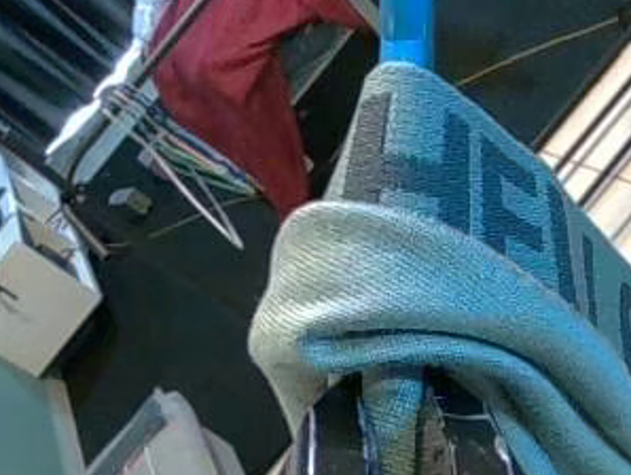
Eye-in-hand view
(1) Which is nearer to the camera, would you say: the point at (155,461) or the point at (390,204)?
Solution: The point at (390,204)
(2) Tell me how far it is between the point at (473,448) and the point at (390,204). Answer in cm. Roughly is fine.
Solution: 4 cm
(3) Determine whether the point at (401,420) is positioned farther from the camera than the point at (606,444).
Solution: No
(4) In this picture, how far from the camera is the point at (473,448), in cm? Roughly is fine.
Solution: 9 cm
(5) what is distance of the point at (456,331) to the camera
Answer in cm. Roughly is fine.
Solution: 10 cm
(6) Tell me if the point at (519,293) is beyond 20 cm from the camera.
Solution: No
(7) how far is the point at (519,293) from the point at (155,461) in real life
Answer in cm. Roughly is fine.
Solution: 143 cm
(8) I need the actual distance from the point at (606,444) to the point at (456,331), not the on-screen one. Answer in cm. Roughly is fine.
Solution: 4 cm
